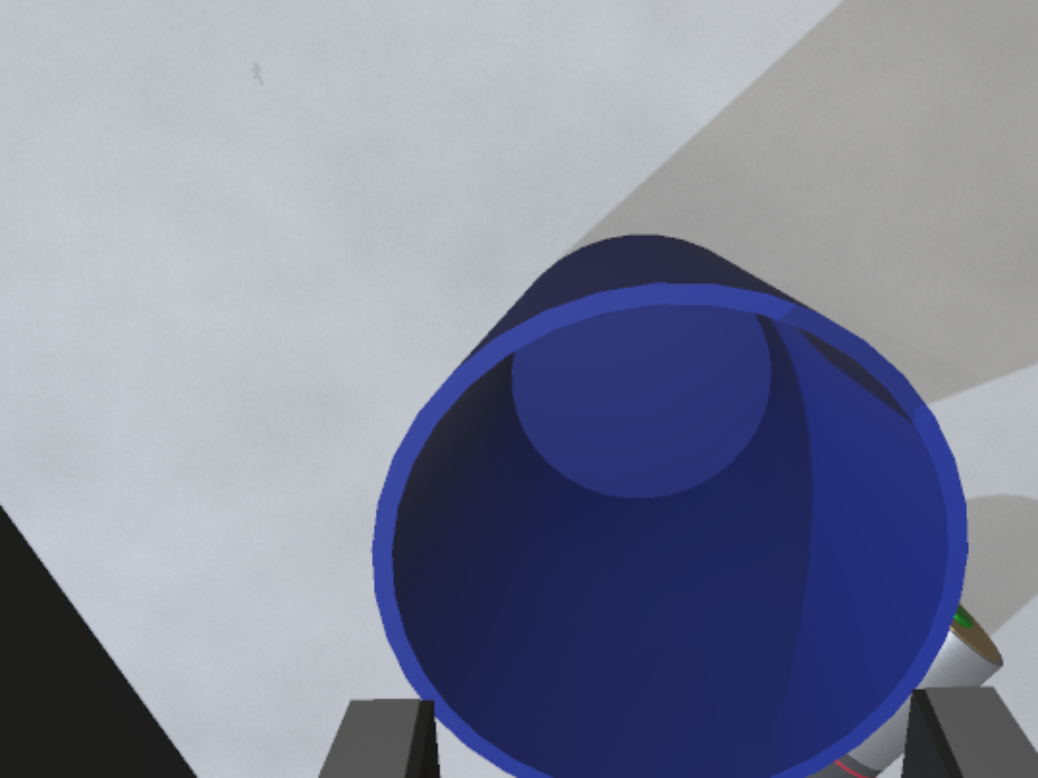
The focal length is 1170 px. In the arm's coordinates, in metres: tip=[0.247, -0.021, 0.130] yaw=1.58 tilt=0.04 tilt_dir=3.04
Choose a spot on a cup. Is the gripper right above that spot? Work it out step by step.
Cup: pixel (668, 535)
Going straight down, the gripper lands at: (631, 415)
Error right in the image ≈ 0.007 m
Error up in the image ≈ -0.023 m
Image right, in the arm's axes = (cos(yaw), sin(yaw)) = (cos(1.58), sin(1.58)) = (-0.009, 1.000)
Image up, in the arm's axes = (-sin(yaw), cos(yaw)) = (-1.000, -0.009)
Move = error right × image right + error up × image up = 0.007 × (-0.009, 1.000) + (-0.023) × (-1.000, -0.009) = (0.023, 0.007) m
Target = tip + move = (0.247, -0.021) + (0.023, 0.007) = (0.270, -0.014) m
Distance to move = √(0.023² + 0.007²) = 0.024 m
Lined up (within 0.02 m)? 0.024 ≥ 0.02, so no
